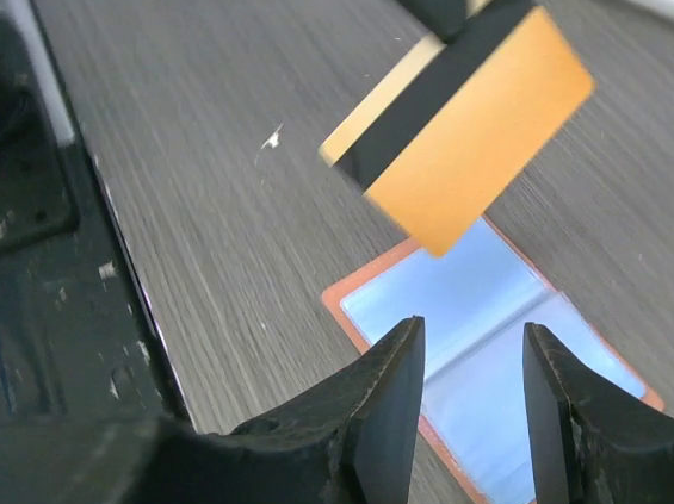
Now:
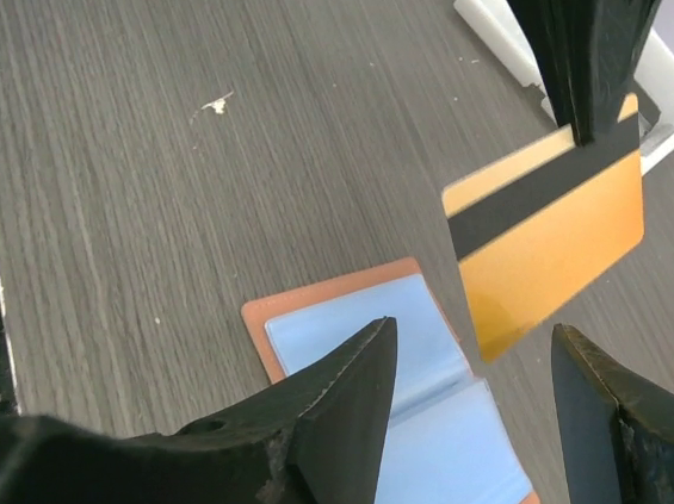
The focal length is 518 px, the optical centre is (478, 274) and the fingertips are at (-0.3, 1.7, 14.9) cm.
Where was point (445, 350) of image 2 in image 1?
[520, 277]
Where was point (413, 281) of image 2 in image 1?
[473, 223]
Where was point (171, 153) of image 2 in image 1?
[246, 193]
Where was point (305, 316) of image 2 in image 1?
[374, 286]
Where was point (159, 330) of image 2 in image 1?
[266, 333]
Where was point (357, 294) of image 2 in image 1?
[419, 252]
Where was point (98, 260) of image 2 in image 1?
[214, 293]
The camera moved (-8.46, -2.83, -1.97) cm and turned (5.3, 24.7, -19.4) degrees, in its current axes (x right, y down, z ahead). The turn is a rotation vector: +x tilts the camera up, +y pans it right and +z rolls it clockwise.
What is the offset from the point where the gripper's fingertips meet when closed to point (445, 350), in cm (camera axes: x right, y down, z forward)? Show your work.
In image 1: (520, 277)
Lens distortion: small
Corrected for the turn = (520, 277) rotated by (-5.3, -24.7, 19.4) degrees = (280, 302)
Shift in x = 280 - 445 = -165 px
Pixels from centre = 280 - 478 = -198 px
Depth = (focal length * move right - pixels from centre * move ahead) / shift = (518 * (-8.46) - (-198) * (-1.97)) / (-165) = (-4382.28 - 390.06) / (-165) = -4772.34 / (-165) = 28.9 cm
Right of the camera = (x - centre x) * depth / focal length = (445 - 478) * 28.9 / 518 = -1.8 cm
Down from the camera = (y - centre y) * depth / focal length = (350 - 274) * 28.9 / 518 = 4.2 cm
Offset = (right, down, depth) - fingertips = (-1.8, 4.2, 28.9) - (-0.3, 1.7, 14.9) = (-1.5, 2.5, 14.0) cm
Between the fingers? no
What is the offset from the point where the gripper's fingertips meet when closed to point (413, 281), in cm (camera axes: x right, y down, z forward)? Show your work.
In image 1: (473, 223)
Lens distortion: small
Corrected for the turn = (473, 223) rotated by (-5.3, -24.7, 19.4) degrees = (250, 229)
Shift in x = 250 - 413 = -163 px
Pixels from centre = 250 - 478 = -228 px
Depth = (focal length * move right - pixels from centre * move ahead) / shift = (518 * (-8.46) - (-228) * (-1.97)) / (-163) = (-4382.28 - 449.16) / (-163) = -4831.44 / (-163) = 29.6 cm
Right of the camera = (x - centre x) * depth / focal length = (413 - 478) * 29.6 / 518 = -3.7 cm
Down from the camera = (y - centre y) * depth / focal length = (281 - 274) * 29.6 / 518 = 0.4 cm
Offset = (right, down, depth) - fingertips = (-3.7, 0.4, 29.6) - (-0.3, 1.7, 14.9) = (-3.4, -1.3, 14.7) cm
Between the fingers? no
